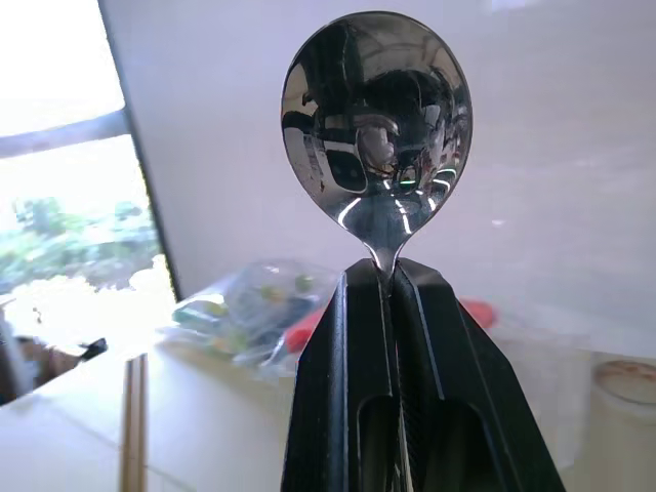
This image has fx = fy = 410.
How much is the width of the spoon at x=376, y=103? Approximately 1.9 inches.
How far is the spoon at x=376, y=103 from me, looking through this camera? Approximately 3.8 inches.
